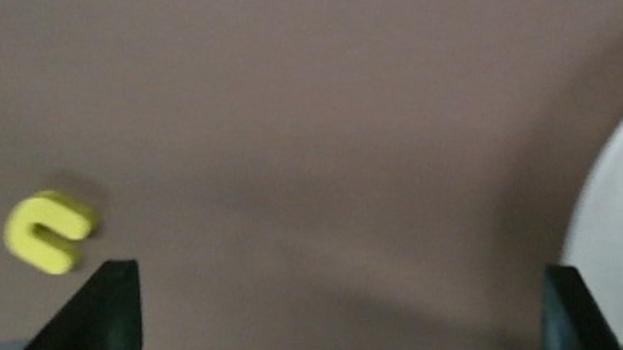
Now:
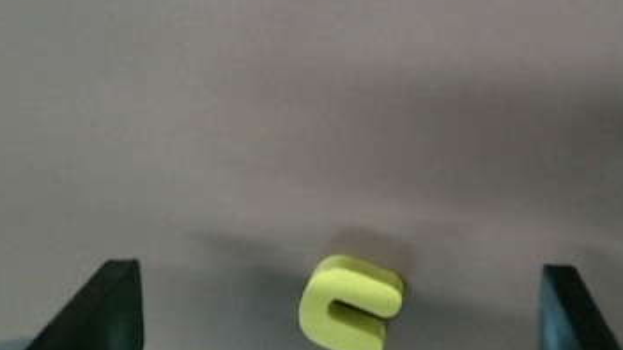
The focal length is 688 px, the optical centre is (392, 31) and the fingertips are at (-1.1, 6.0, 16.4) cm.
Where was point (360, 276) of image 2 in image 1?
[61, 207]
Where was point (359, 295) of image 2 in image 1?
[58, 221]
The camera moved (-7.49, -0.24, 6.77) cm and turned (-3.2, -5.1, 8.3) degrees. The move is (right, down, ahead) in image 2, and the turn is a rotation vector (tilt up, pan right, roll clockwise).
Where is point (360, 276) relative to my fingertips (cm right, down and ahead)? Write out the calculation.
In image 1: (61, 207)
Lens distortion: small
With the camera's turn undone = (61, 207) rotated by (3.2, 5.1, -8.3) degrees = (162, 200)
Disparity in x = 162 - 360 = -198 px
Pixels from centre = 162 - 392 = -230 px
Depth = (focal length × move right - pixels from centre × move ahead) / disparity = (688 × (-7.49) - (-230) × 6.77) / (-198) = (-5153.12 - (-1557.1)) / (-198) = -3596.02 / (-198) = 18.2 cm
Right of the camera = (x - centre x) × depth / focal length = (360 - 392) × 18.2 / 688 = -0.8 cm
Down from the camera = (y - centre y) × depth / focal length = (276 - 31) × 18.2 / 688 = 6.5 cm
Offset = (right, down, depth) - fingertips = (-0.8, 6.5, 18.2) - (-1.1, 6.0, 16.4) = (0.3, 0.5, 1.8) cm
Between the fingers? no
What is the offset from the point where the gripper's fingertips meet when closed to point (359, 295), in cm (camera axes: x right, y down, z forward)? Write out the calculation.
In image 1: (58, 221)
Lens distortion: small
With the camera's turn undone = (58, 221) rotated by (3.2, 5.1, -8.3) degrees = (161, 214)
Disparity in x = 161 - 359 = -198 px
Pixels from centre = 161 - 392 = -231 px
Depth = (focal length × move right - pixels from centre × move ahead) / disparity = (688 × (-7.49) - (-231) × 6.77) / (-198) = (-5153.12 - (-1563.87)) / (-198) = -3589.25 / (-198) = 18.1 cm
Right of the camera = (x - centre x) × depth / focal length = (359 - 392) × 18.1 / 688 = -0.9 cm
Down from the camera = (y - centre y) × depth / focal length = (295 - 31) × 18.1 / 688 = 6.9 cm
Offset = (right, down, depth) - fingertips = (-0.9, 6.9, 18.1) - (-1.1, 6.0, 16.4) = (0.2, 0.9, 1.7) cm
Between the fingers? no
